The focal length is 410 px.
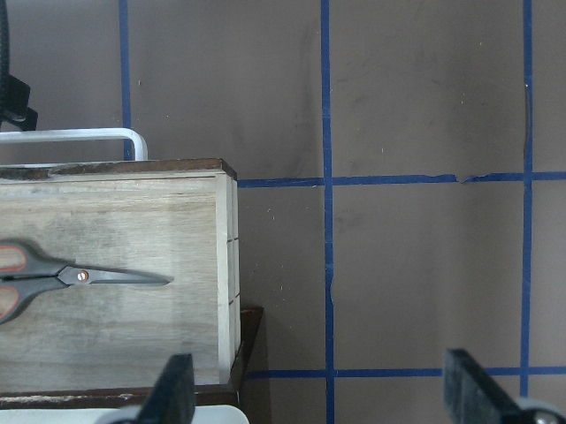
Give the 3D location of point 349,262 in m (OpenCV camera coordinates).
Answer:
(0.080, 0.060, 0.499)

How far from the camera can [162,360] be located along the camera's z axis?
1.254 ft

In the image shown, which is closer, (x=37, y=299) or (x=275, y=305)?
(x=37, y=299)

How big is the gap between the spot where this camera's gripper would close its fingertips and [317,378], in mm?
380

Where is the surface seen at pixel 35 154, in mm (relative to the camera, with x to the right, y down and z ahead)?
(-305, -73, 504)

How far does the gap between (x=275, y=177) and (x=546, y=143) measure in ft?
1.06

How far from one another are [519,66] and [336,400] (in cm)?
45.7

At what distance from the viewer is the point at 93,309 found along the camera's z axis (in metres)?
0.39

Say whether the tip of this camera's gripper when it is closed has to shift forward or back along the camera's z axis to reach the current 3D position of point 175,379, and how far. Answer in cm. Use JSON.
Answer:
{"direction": "back", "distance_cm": 3.4}

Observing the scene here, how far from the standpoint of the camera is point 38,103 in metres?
0.50

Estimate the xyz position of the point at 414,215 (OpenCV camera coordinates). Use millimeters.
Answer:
(156, 2, 493)

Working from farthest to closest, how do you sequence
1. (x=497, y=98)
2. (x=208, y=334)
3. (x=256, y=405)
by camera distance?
(x=256, y=405)
(x=497, y=98)
(x=208, y=334)

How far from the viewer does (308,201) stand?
496 millimetres

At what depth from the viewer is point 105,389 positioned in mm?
329

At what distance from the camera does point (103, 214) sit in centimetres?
39.2

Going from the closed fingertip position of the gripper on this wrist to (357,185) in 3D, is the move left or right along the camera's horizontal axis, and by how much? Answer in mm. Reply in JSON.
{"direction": "right", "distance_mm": 76}

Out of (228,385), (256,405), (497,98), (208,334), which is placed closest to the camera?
(228,385)

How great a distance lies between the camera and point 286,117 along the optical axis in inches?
19.29

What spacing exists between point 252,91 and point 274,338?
0.30 meters

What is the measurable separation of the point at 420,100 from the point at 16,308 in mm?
479

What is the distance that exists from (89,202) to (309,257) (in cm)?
25.1

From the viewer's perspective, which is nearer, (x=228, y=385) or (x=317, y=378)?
(x=228, y=385)

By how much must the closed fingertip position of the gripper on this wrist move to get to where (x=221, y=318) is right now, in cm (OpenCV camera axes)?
(-6.3, 2.8, 17.4)

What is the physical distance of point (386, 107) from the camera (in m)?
0.49

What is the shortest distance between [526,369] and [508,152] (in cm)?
26.6

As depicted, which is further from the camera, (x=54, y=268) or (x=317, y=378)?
(x=317, y=378)

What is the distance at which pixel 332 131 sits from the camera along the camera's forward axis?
1.606 ft
